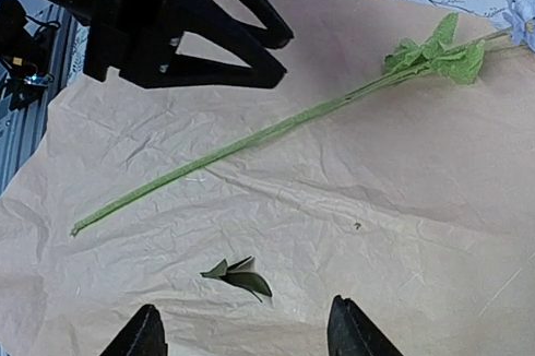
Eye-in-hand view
Prompt: Does reaching the green leaf at column 460, row 67 mean moving the hand left or right?
Response: right

Prompt: Are the gripper and the stem at column 287, row 126 aligned to within 2 in? True or false?
Response: False.

Prompt: What's the horizontal offset of the paper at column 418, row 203 from the tool tip in this view in inches? Number only. Positive means right.
Response: +5.3

Prompt: vertical gripper-frame offset to the green leaf at column 460, row 67 in inches? Number only. Count up as positive.
Response: +0.5

